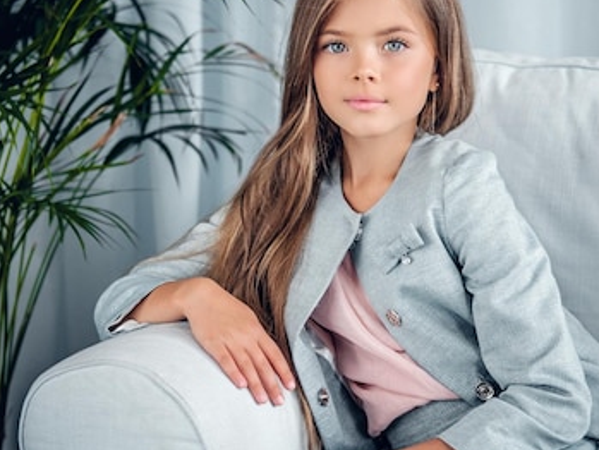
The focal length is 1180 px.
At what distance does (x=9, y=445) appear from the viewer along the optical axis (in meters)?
2.28

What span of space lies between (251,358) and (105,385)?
185 mm

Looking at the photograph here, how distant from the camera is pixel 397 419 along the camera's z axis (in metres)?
1.35

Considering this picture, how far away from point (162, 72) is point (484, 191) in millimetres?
566

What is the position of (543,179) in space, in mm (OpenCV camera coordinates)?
(310, -58, 1484)

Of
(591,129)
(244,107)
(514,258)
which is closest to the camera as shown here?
(514,258)

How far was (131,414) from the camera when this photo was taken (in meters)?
1.13

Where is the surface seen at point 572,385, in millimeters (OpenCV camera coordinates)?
(279, 164, 1192)

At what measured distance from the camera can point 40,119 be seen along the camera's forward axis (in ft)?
5.58

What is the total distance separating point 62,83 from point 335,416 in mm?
1166

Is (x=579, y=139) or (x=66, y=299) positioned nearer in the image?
(x=579, y=139)

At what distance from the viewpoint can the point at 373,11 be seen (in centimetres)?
132

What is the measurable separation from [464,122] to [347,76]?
0.25m

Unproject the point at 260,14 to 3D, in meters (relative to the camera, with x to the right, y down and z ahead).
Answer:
(-0.07, -0.37, 2.10)

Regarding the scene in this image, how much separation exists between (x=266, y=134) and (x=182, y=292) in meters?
0.83

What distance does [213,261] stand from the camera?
1451 millimetres

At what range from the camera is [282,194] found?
4.67 feet

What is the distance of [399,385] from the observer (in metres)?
1.33

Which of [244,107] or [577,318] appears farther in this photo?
[244,107]

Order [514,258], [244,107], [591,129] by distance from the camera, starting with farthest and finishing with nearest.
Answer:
[244,107], [591,129], [514,258]

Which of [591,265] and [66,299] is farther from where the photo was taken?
[66,299]

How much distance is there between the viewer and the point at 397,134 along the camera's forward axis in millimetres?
1396

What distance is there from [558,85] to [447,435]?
554 mm
